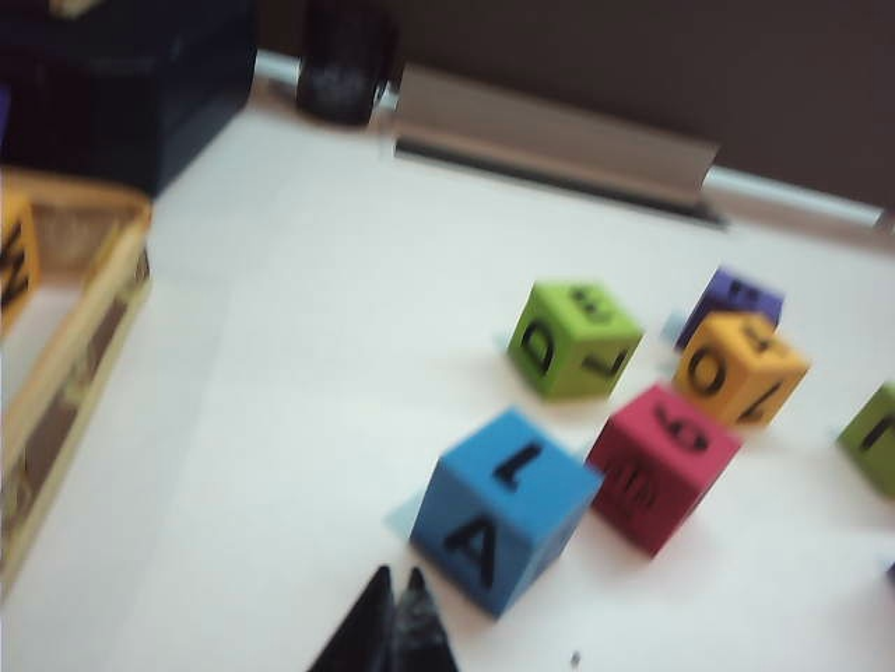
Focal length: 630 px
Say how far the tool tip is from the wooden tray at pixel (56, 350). About 206 millimeters.
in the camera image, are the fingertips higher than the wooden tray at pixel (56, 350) No.
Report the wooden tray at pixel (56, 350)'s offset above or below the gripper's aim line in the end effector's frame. Down 42 millimeters.
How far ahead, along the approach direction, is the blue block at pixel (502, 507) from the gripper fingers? About 107 millimeters.
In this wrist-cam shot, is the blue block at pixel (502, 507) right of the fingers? Yes.
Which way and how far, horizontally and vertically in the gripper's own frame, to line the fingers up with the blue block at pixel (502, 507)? Right 24 millimeters and down 86 millimeters.
